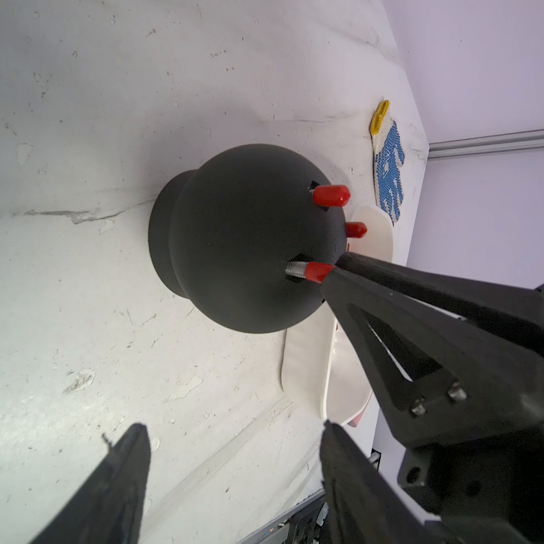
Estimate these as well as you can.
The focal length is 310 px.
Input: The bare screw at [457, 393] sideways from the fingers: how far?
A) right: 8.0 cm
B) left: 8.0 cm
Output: A
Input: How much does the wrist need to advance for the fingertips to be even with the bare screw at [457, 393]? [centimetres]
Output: 1.9 cm.
